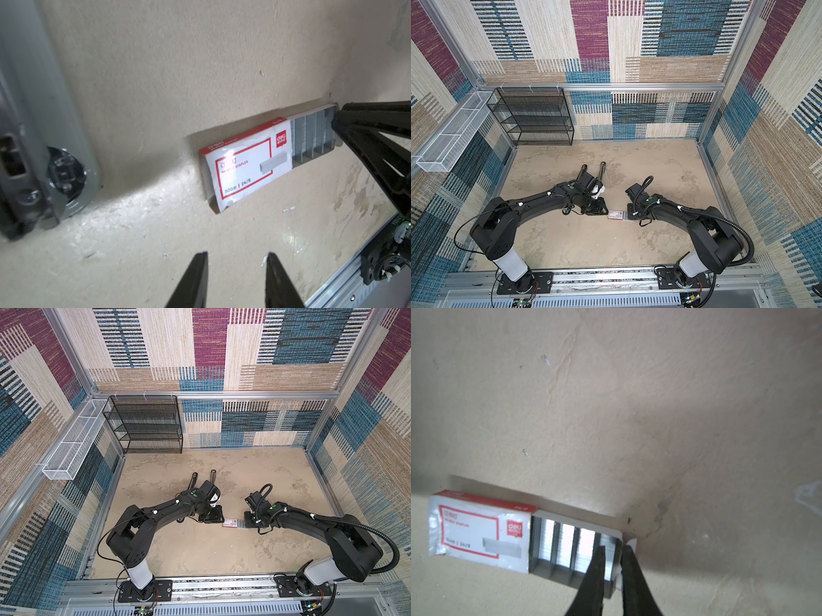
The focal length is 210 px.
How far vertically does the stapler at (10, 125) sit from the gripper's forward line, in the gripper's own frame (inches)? Moving 2.5 in up aligns it.
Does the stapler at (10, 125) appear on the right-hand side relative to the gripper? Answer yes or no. No.
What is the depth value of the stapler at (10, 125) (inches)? That's 2.4 in.
